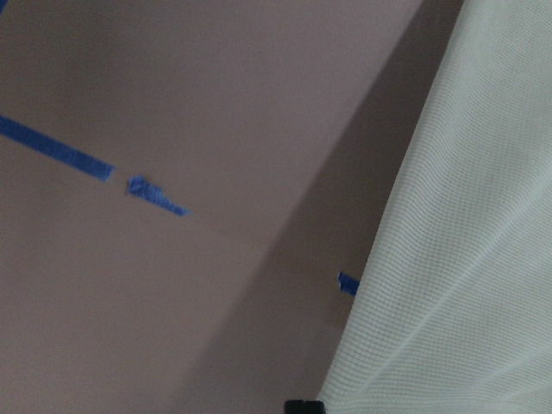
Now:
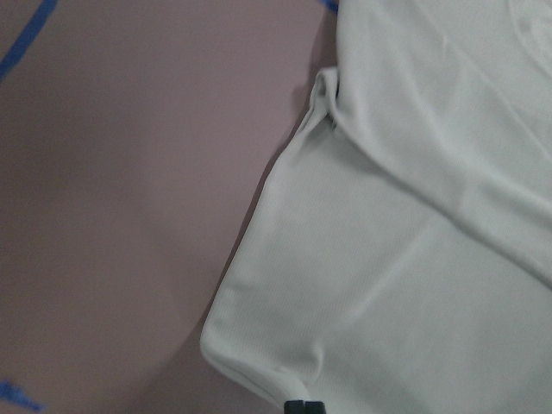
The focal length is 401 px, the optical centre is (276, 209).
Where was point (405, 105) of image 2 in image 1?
out of view
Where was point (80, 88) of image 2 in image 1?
out of view
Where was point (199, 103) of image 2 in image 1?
out of view
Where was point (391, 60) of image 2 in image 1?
out of view
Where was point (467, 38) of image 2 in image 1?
out of view
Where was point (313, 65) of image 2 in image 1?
out of view
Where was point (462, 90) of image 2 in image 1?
out of view
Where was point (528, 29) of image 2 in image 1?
out of view
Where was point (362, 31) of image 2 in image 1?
out of view
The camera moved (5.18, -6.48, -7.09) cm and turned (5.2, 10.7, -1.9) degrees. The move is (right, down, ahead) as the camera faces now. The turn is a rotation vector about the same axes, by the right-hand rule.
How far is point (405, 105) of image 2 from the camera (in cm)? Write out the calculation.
In image 1: out of view, so can't triangulate
Estimated depth ≈ 36.8 cm
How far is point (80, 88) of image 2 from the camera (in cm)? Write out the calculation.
In image 1: out of view, so can't triangulate
Estimated depth ≈ 29.1 cm
